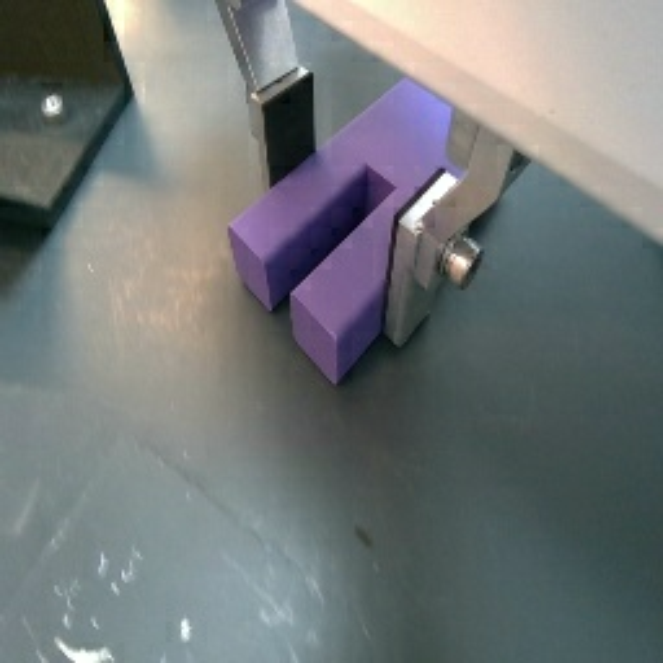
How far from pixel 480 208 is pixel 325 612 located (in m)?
0.086

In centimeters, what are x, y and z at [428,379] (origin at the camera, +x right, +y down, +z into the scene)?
(3.4, 1.2, 13.2)

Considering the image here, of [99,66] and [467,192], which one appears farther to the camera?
[99,66]

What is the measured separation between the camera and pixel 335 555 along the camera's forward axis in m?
0.109

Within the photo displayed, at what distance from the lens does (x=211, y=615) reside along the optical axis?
0.103m

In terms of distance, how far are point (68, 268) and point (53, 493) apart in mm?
71

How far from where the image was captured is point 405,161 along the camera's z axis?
0.157m

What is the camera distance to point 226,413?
0.129 m

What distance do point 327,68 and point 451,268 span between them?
14.8 centimetres

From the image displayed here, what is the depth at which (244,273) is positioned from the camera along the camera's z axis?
0.483 feet

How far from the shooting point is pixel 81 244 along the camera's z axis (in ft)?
0.541

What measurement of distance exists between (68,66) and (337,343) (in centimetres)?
18.7

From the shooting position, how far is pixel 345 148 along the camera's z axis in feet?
0.531

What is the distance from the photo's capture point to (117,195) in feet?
0.583

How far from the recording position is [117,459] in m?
0.123

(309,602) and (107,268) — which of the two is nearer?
(309,602)

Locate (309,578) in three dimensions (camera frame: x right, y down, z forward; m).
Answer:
(-0.004, 0.049, 0.106)

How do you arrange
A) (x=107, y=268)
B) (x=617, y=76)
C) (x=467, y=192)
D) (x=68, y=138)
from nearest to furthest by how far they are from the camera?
(x=617, y=76) → (x=467, y=192) → (x=107, y=268) → (x=68, y=138)

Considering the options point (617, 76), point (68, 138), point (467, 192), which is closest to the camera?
point (617, 76)

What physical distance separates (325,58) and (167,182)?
105 mm

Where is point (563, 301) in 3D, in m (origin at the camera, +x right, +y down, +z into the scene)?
(0.086, -0.008, 0.144)

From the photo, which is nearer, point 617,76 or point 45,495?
point 617,76

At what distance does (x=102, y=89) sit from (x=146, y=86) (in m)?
0.022
